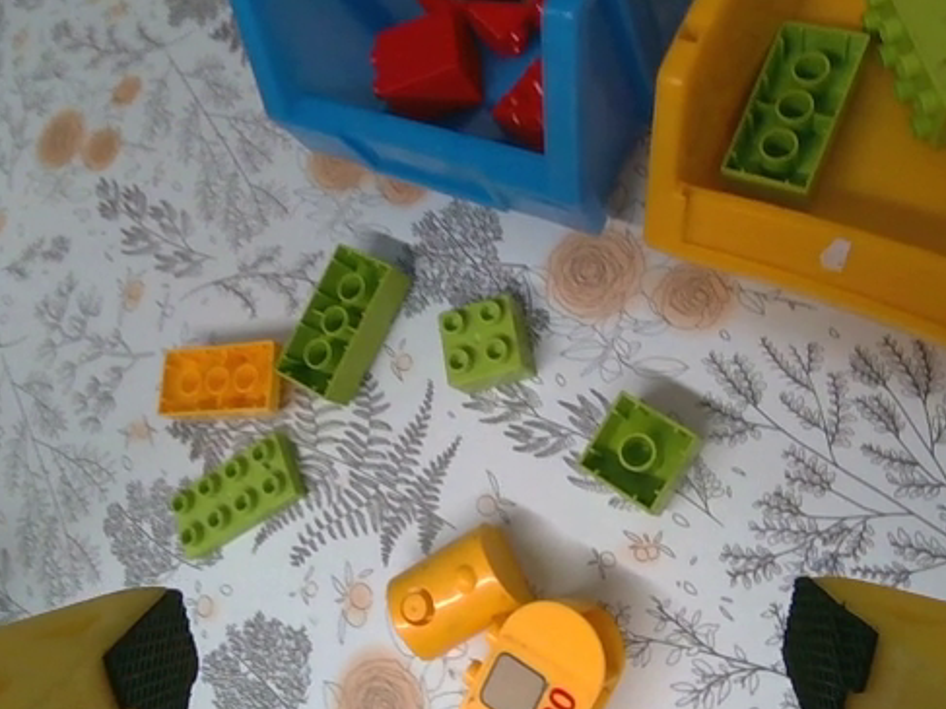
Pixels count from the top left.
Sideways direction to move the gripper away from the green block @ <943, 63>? left
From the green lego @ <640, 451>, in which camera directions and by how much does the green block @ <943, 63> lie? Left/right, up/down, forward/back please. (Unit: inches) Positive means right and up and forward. [3.8, 5.2, -0.9]
